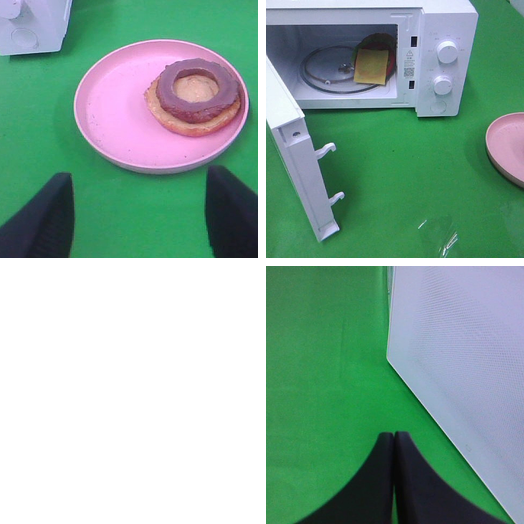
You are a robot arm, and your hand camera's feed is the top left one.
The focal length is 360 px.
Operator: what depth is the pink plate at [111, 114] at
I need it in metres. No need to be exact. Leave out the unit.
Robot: 0.46
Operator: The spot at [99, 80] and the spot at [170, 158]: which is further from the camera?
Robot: spot at [99, 80]
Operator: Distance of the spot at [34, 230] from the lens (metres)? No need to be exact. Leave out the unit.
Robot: 0.08
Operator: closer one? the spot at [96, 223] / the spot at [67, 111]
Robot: spot at [96, 223]
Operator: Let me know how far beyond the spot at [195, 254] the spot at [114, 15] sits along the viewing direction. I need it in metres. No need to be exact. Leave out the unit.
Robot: 0.23
